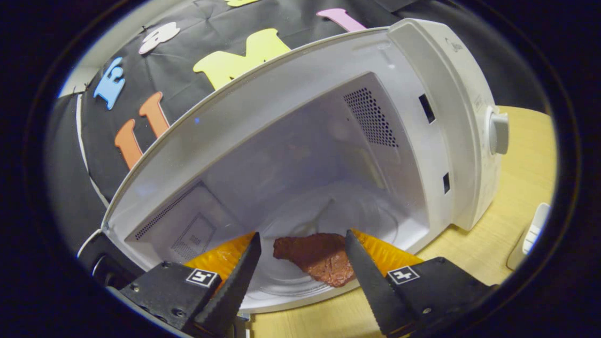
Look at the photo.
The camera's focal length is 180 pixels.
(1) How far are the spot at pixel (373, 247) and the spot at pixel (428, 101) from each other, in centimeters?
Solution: 13.3 cm
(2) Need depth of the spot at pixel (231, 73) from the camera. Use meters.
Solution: 0.473 m
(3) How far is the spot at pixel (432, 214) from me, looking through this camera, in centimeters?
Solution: 14.5 cm
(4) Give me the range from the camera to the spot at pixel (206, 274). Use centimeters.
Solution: 6.1 cm
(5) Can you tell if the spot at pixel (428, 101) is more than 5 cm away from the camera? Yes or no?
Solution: yes
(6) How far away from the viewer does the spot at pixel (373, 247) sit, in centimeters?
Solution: 10.4 cm
